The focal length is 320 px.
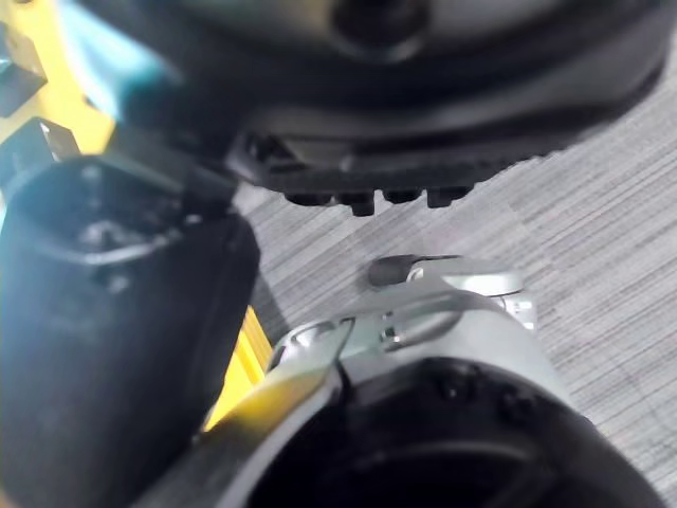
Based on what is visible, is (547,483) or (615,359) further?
(615,359)

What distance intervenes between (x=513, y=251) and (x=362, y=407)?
24.64 inches

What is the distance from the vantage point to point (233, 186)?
0.070 metres

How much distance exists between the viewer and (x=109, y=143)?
0.060 meters

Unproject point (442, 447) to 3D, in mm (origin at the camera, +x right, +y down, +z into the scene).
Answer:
(23, 43, 75)

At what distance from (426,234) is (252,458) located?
2.072 feet

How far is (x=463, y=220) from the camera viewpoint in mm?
644

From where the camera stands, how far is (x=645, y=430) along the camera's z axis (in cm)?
56.2

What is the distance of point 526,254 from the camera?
2.018 feet

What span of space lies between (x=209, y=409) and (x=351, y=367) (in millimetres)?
48

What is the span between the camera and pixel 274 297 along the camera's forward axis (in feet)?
2.353

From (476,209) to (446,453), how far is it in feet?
2.072

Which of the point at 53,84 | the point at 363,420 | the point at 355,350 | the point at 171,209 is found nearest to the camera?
the point at 171,209

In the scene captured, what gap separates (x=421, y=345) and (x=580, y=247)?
2.070 feet

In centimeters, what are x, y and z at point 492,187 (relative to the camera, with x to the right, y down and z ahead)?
(29.3, -14.1, 63.6)

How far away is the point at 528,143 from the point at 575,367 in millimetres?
691

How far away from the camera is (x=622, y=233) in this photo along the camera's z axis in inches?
23.03

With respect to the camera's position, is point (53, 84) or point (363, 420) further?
point (53, 84)

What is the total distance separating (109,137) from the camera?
0.058 m

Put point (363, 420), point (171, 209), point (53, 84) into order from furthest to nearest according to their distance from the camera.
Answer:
point (53, 84) → point (363, 420) → point (171, 209)

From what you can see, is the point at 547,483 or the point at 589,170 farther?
the point at 589,170

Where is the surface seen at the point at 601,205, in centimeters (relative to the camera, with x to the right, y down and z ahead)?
(47.6, -10.0, 59.5)

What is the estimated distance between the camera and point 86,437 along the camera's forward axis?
0.049m
